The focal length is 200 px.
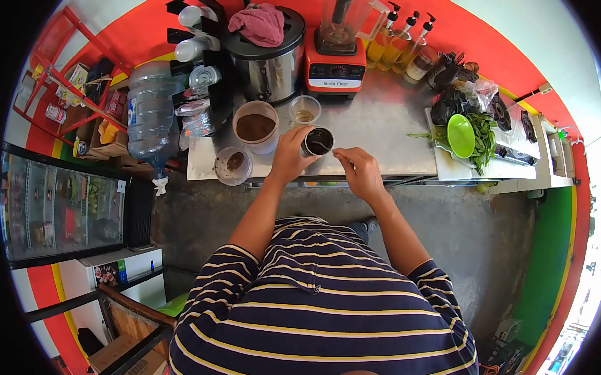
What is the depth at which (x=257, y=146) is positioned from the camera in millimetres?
582

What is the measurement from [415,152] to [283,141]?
1.588 feet

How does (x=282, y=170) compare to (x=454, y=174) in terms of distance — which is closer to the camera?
(x=282, y=170)

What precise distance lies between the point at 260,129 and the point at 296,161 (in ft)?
0.58

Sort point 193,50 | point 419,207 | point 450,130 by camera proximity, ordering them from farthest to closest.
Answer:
point 419,207
point 450,130
point 193,50

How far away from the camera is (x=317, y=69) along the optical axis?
0.52 metres

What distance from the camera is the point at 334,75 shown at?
54.2 cm

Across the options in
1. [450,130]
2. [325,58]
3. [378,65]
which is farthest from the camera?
[378,65]

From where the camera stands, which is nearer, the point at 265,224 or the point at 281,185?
the point at 265,224

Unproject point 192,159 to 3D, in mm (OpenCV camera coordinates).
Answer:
(-449, -116, 756)

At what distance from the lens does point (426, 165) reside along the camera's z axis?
2.108 feet

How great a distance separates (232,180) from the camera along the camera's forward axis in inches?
23.81

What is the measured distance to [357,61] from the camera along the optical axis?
503 millimetres

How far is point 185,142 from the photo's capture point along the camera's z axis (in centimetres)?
46.5

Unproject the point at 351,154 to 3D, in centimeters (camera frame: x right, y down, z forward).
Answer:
(10.6, -6.8, 40.7)

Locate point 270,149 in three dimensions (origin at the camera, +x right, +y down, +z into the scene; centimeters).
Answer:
(-9.2, -11.9, 62.2)

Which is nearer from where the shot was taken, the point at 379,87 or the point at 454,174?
the point at 454,174

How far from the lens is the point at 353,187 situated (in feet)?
1.40

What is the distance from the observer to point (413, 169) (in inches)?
25.15

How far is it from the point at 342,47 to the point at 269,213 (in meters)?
0.49

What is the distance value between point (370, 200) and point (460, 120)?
0.57 meters

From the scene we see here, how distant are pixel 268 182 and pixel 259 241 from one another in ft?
0.47

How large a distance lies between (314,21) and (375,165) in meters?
0.52
